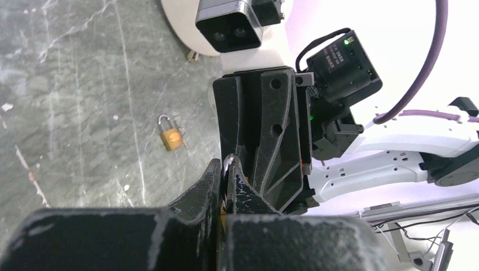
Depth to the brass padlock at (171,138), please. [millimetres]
390 mm
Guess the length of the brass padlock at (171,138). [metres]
0.061 m
